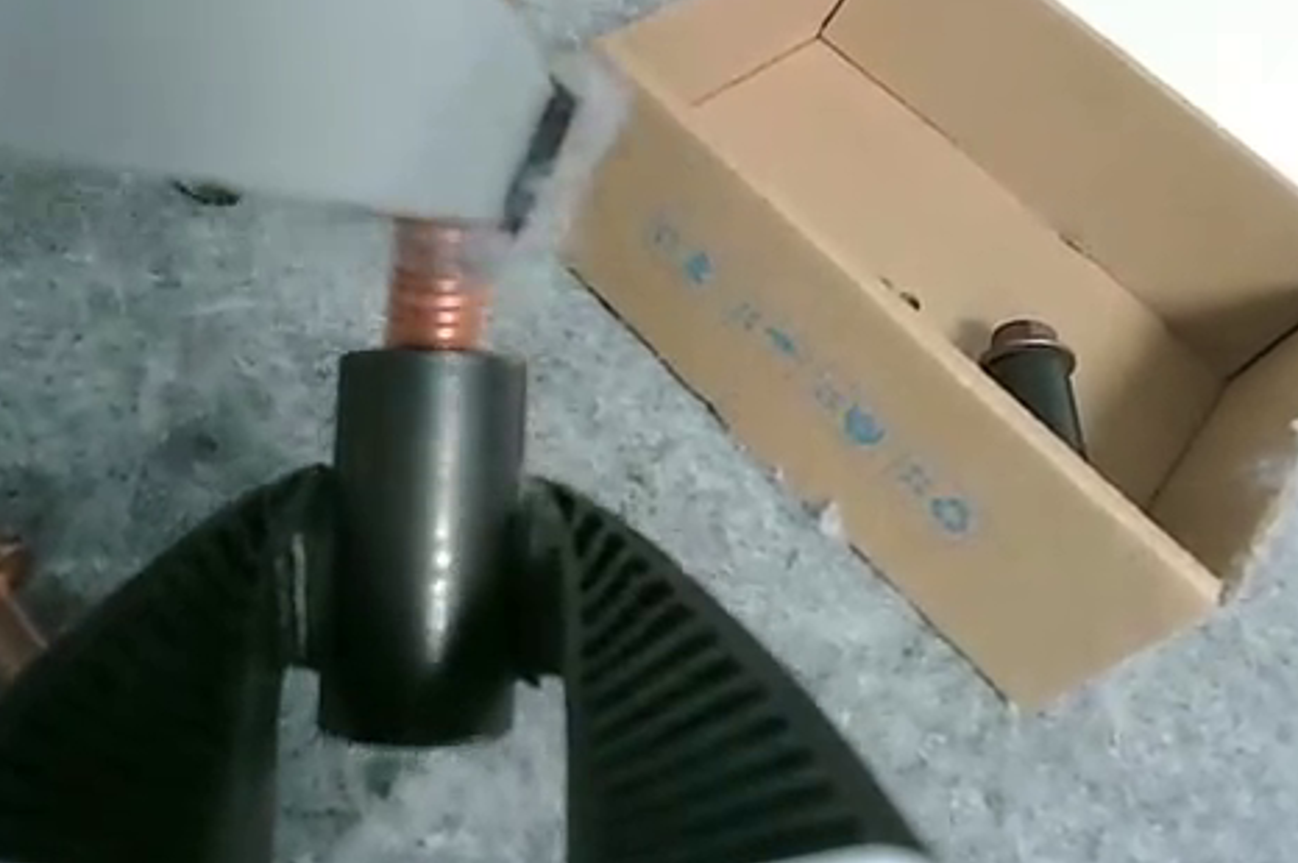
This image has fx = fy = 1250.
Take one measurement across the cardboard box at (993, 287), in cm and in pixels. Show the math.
Real span: about 15.2 cm
Endpoints: (692, 0), (1258, 541)
Apparent span = sqrt((1258 - 692)^2 + (541 - 0)^2) = 783 px
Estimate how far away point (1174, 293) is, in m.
0.33
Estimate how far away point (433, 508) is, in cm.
11.6
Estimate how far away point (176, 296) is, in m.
0.23
